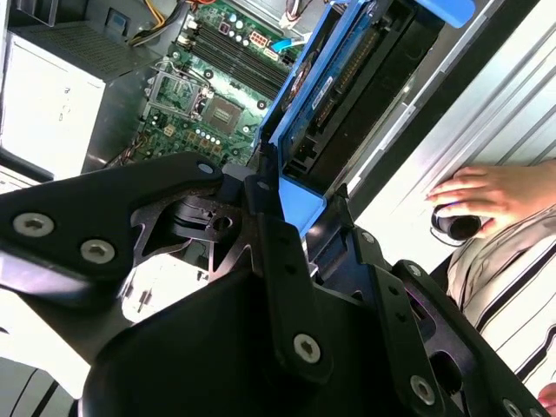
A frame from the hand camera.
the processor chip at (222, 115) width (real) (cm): 4
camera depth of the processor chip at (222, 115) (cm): 45
